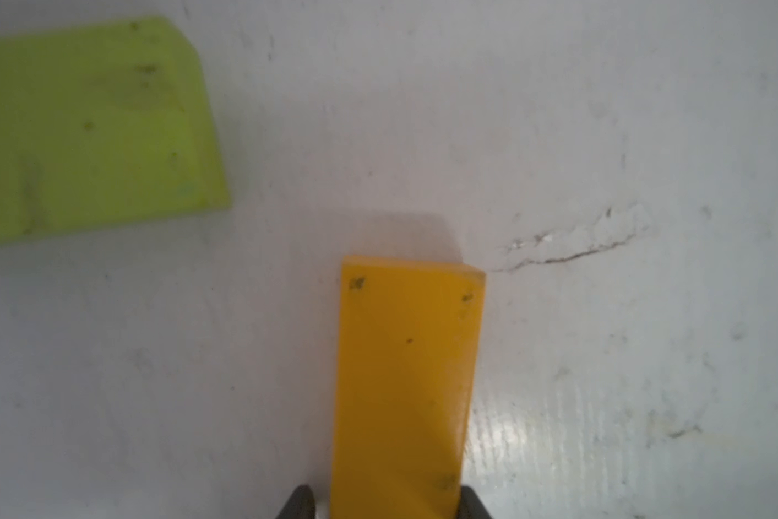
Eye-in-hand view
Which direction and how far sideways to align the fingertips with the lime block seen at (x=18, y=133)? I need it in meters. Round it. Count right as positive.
-0.06
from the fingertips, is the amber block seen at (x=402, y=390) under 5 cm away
Yes.
